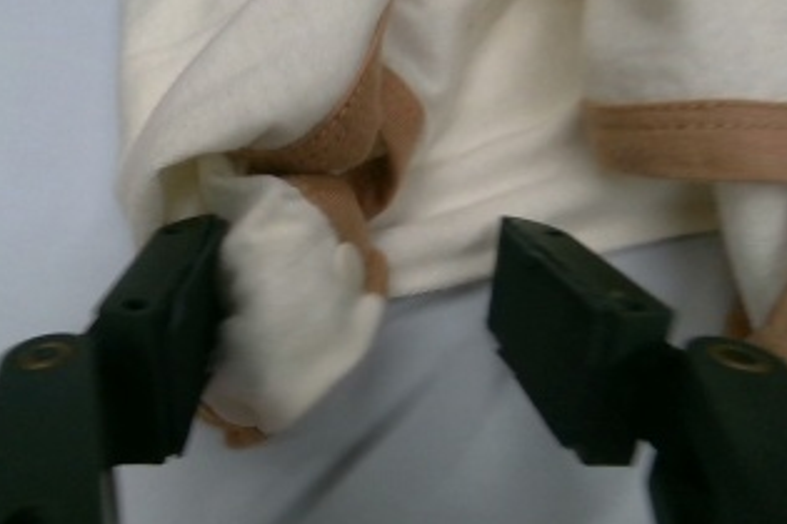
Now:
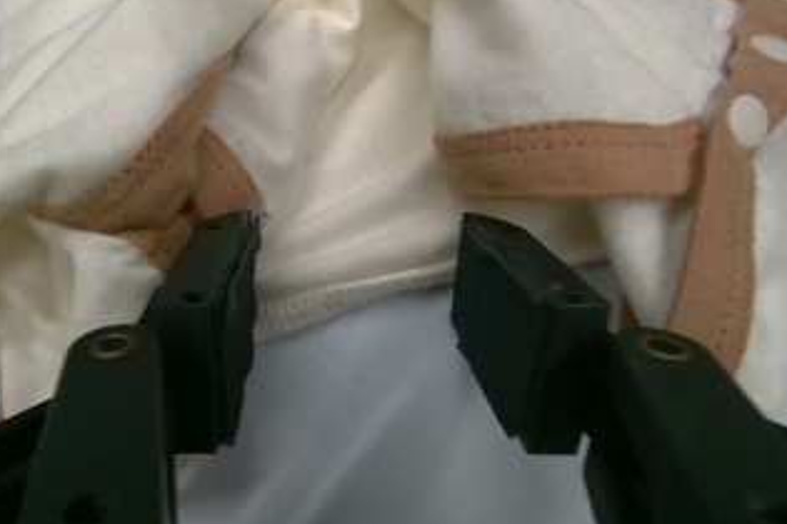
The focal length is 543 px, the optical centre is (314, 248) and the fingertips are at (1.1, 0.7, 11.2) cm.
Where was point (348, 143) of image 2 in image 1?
[488, 75]
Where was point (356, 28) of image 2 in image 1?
out of view
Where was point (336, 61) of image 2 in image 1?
out of view
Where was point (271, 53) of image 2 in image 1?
out of view
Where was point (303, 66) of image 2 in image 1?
out of view
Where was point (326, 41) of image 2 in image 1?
out of view
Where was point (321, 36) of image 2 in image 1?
out of view
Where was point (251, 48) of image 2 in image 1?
out of view
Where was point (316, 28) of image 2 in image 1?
out of view
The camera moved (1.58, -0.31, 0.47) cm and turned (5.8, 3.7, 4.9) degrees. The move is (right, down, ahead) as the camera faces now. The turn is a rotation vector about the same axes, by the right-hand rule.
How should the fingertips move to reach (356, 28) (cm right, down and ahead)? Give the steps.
Same point in image 1: out of view, so can't triangulate
Depth by eye: about 11.7 cm
Right of the camera = (x - centre x) * depth / focal length = (356 - 314) * 11.7 / 543 = 0.9 cm
Down from the camera = (y - centre y) * depth / focal length = (28 - 248) * 11.7 / 543 = -4.7 cm
From the fingertips = (right, down, depth) - fingertips = (0.9, -4.7, 11.7) - (1.1, 0.7, 11.2) = (-0.2, -5.4, 0.5) cm
Between the fingers? no
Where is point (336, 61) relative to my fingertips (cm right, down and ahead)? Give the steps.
Same point in image 1: out of view, so can't triangulate
Depth by eye: about 11.6 cm
Right of the camera = (x - centre x) * depth / focal length = (336 - 314) * 11.6 / 543 = 0.5 cm
Down from the camera = (y - centre y) * depth / focal length = (61 - 248) * 11.6 / 543 = -4.0 cm
From the fingertips = (right, down, depth) - fingertips = (0.5, -4.0, 11.6) - (1.1, 0.7, 11.2) = (-0.6, -4.7, 0.4) cm
Between the fingers? no
